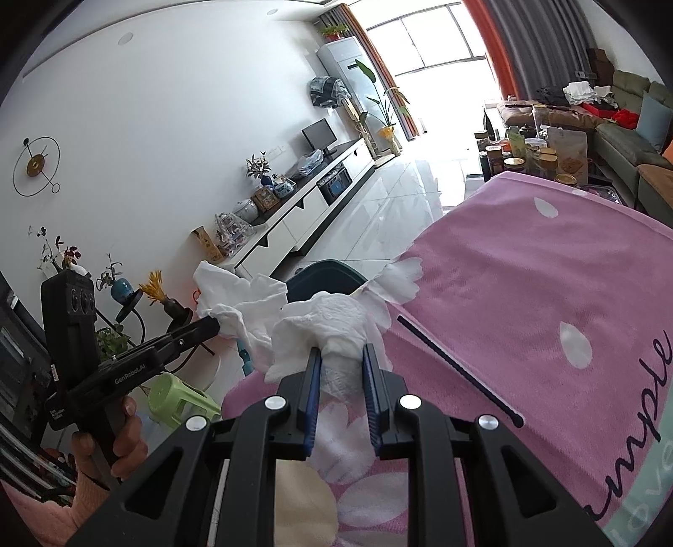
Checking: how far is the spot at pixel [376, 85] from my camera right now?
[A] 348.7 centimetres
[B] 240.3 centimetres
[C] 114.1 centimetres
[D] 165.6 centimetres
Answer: B
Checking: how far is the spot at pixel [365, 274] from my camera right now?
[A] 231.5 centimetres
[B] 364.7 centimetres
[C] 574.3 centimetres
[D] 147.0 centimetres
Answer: D
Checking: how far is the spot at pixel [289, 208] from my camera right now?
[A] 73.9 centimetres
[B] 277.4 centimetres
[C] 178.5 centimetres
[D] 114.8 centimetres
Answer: C
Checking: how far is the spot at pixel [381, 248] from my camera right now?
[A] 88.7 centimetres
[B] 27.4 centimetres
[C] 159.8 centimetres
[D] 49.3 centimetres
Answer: C
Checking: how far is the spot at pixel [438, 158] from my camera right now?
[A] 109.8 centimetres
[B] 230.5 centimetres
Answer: B
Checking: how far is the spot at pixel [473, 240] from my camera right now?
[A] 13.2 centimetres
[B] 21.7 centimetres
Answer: B
